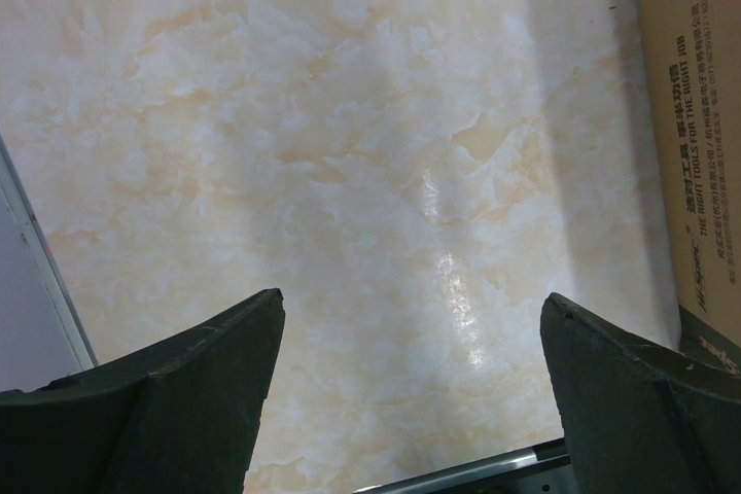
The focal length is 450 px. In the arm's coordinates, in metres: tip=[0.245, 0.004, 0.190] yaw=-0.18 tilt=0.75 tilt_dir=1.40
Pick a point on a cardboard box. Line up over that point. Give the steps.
Cardboard box: pixel (735, 51)
Going straight down, the gripper lands at: (410, 245)
Error right in the image: about 0.153 m
Error up in the image: about 0.104 m
Image right, in the arm's axes = (cos(yaw), sin(yaw)) = (cos(-0.18), sin(-0.18)) = (0.984, -0.179)
Image up, in the arm's axes = (-sin(yaw), cos(yaw)) = (0.179, 0.984)
Move = error right * image right + error up * image up = 0.153 * (0.984, -0.179) + 0.104 * (0.179, 0.984) = (0.169, 0.075) m
New position = tip + move = (0.245, 0.004) + (0.169, 0.075) = (0.414, 0.079) m
Length of the move = sqrt(0.169^2 + 0.075^2) = 0.185 m
Lined up before the move (within 0.02 m)? 0.185 >= 0.02, so no
